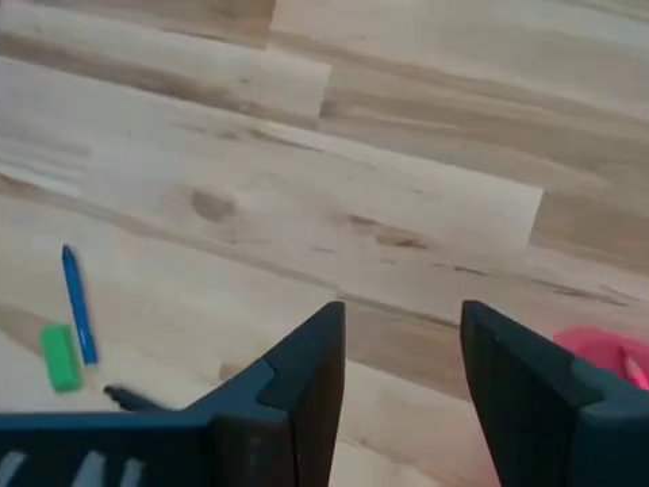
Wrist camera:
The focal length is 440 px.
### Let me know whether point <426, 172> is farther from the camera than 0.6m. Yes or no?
No

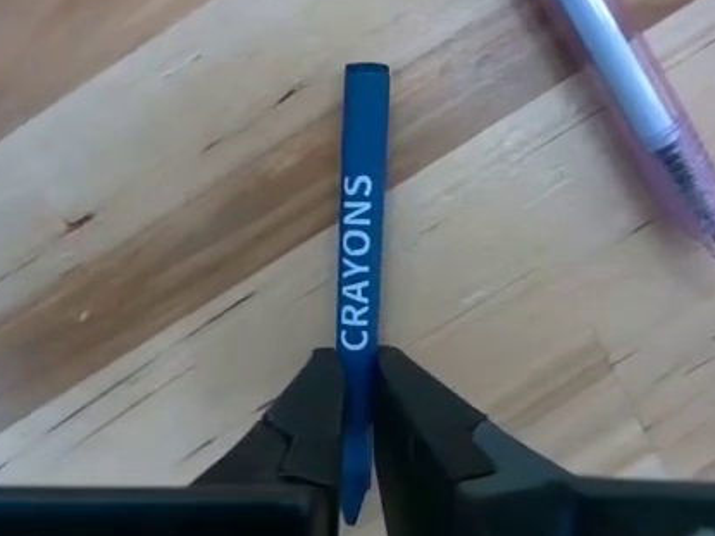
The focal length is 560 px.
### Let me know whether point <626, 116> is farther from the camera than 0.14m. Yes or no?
No

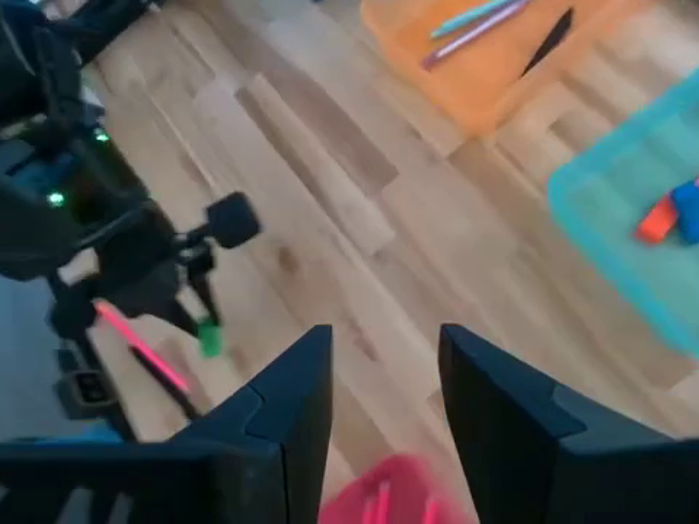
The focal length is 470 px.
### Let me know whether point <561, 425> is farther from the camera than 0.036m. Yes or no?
Yes

